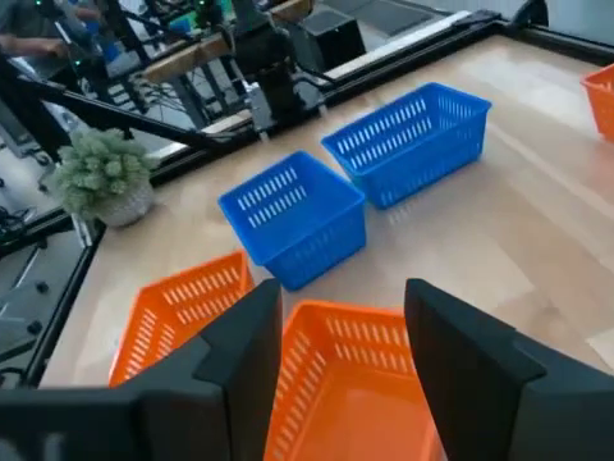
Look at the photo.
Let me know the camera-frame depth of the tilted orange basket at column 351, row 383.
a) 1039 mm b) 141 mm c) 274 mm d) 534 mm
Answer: c
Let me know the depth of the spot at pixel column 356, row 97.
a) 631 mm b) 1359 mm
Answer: a
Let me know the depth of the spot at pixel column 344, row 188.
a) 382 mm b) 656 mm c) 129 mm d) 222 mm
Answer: a
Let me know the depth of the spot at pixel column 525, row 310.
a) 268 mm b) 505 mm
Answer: a
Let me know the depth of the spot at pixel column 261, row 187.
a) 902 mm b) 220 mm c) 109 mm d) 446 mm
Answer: d
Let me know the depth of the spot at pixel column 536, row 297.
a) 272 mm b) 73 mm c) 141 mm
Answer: a
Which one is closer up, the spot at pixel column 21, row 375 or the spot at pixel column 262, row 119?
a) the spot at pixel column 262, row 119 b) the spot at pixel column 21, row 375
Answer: b
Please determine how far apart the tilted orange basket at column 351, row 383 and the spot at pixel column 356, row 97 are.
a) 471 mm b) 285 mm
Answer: a
